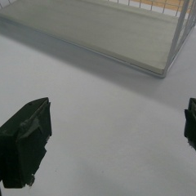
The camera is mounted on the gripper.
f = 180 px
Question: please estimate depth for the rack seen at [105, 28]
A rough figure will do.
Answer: Roughly 33 centimetres from the viewpoint.

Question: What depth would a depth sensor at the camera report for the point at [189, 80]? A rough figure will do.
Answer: I'd estimate 25 centimetres.

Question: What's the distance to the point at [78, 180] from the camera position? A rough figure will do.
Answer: Its depth is about 18 centimetres.

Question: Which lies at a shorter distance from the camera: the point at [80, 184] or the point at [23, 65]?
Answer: That would be the point at [80, 184].

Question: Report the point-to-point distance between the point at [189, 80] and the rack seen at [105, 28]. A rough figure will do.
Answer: Roughly 18 centimetres.

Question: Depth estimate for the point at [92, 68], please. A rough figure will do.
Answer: It's roughly 28 centimetres from the lens.

